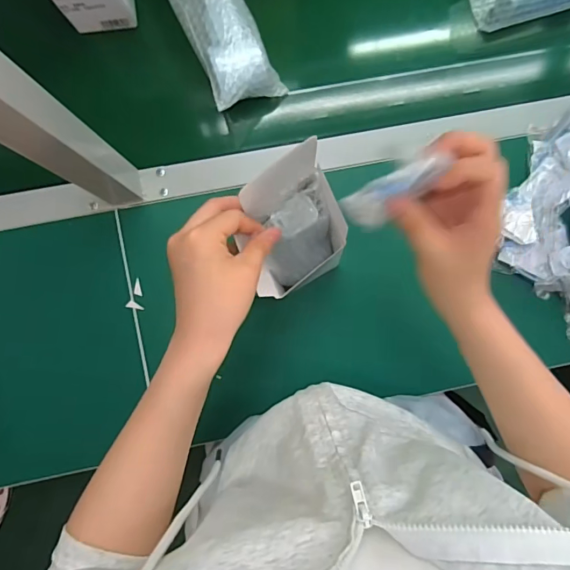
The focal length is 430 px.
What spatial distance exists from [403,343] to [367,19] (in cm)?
77.8

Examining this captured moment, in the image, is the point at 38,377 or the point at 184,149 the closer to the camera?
the point at 38,377

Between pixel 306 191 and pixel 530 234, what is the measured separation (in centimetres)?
30.9

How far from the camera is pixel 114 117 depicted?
0.69 metres

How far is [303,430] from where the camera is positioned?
0.32 m

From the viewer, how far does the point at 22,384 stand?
559mm

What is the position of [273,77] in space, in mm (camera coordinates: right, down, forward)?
(-12, -246, 511)

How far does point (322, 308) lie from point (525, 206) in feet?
0.90

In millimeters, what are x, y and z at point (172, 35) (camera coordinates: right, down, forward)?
(-163, -370, 655)

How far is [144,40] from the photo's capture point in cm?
65.1

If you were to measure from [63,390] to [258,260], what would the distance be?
1.313 ft

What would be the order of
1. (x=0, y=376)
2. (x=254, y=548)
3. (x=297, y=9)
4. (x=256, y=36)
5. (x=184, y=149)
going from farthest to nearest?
(x=297, y=9), (x=184, y=149), (x=0, y=376), (x=256, y=36), (x=254, y=548)

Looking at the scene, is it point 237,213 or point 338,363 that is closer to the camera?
point 237,213

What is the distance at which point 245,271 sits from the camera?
0.32m

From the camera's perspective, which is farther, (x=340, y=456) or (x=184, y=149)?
(x=184, y=149)

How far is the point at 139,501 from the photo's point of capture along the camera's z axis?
1.001 ft

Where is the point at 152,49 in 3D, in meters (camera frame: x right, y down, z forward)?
(-0.194, -0.351, 0.661)

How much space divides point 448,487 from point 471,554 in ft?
0.16

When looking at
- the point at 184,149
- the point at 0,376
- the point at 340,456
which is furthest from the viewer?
the point at 184,149

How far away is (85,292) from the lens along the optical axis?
0.57m

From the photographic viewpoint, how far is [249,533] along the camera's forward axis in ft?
0.75

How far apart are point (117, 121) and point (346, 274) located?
1.460 ft

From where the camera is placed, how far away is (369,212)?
284mm
